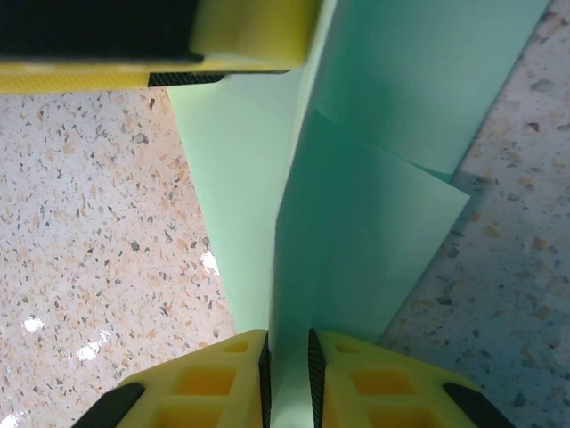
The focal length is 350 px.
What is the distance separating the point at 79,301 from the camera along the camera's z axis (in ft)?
0.442

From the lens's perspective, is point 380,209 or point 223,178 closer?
point 380,209

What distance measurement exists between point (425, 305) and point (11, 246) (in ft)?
0.549

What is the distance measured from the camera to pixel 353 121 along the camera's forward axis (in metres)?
0.084

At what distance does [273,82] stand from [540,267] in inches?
3.03

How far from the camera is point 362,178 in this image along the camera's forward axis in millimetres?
85

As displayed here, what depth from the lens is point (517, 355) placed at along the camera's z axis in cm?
7.7

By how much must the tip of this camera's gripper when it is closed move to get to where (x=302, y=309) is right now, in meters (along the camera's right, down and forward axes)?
(0.003, -0.010, 0.002)

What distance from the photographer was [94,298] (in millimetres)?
131

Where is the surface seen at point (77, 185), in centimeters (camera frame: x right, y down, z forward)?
(-7.9, -1.2, 13.0)

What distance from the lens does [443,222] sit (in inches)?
3.16

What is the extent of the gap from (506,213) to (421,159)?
0.022 metres

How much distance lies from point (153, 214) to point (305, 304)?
5.9 centimetres

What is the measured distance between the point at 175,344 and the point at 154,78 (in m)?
0.083

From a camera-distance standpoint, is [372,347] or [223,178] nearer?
[372,347]

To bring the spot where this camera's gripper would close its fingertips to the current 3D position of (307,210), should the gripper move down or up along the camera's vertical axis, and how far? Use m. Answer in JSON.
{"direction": "up", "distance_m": 0.036}

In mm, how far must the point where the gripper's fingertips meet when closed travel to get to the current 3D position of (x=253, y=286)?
20

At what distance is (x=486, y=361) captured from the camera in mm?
79

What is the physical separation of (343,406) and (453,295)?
4.1 centimetres

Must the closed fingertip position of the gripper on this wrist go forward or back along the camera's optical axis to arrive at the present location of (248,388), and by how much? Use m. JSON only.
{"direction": "back", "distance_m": 0.031}

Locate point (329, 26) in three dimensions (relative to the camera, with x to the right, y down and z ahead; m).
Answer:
(0.010, -0.044, 0.080)

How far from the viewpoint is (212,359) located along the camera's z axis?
2.83 inches

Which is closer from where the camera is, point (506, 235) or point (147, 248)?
point (506, 235)

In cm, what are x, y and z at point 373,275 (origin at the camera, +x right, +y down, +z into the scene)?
(2.2, 1.4, 8.6)

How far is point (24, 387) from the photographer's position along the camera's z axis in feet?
0.506
